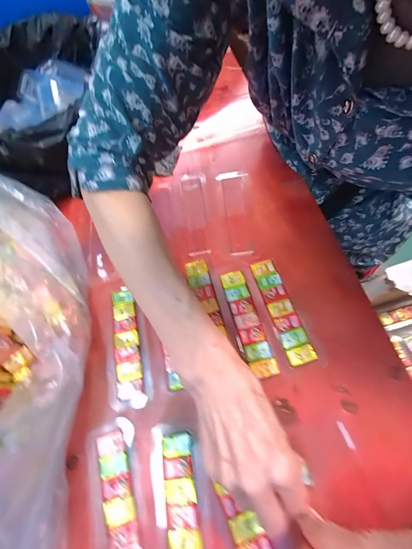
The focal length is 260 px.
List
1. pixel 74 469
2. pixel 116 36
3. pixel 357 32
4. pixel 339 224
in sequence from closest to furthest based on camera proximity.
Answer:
pixel 357 32, pixel 116 36, pixel 74 469, pixel 339 224

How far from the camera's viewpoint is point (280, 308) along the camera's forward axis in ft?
0.93

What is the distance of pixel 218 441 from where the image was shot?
188 mm

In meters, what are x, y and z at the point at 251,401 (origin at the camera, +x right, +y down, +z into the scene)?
(0.034, 0.095, 0.193)

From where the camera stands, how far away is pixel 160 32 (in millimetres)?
178

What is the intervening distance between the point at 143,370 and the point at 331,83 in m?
0.31

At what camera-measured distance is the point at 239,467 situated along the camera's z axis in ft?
0.57

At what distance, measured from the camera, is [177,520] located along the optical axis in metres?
0.22

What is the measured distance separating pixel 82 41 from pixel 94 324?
0.45m

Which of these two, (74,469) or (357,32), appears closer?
(357,32)

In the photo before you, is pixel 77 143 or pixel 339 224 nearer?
pixel 77 143

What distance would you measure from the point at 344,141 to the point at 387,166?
0.04 m

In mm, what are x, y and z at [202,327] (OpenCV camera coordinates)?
(-3, 43, 208)

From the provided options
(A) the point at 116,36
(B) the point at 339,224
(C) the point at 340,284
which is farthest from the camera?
(B) the point at 339,224

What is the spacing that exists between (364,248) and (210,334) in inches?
13.22

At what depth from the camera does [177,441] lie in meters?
0.24

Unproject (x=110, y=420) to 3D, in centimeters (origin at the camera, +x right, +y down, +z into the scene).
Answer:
(-9.6, 14.7, 25.8)

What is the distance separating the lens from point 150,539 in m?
0.22

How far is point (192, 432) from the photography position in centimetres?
24.6

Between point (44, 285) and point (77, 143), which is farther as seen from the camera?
point (44, 285)

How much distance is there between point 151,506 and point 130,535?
2.5cm

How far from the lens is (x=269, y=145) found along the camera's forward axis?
39.9 centimetres

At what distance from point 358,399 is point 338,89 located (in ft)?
0.90
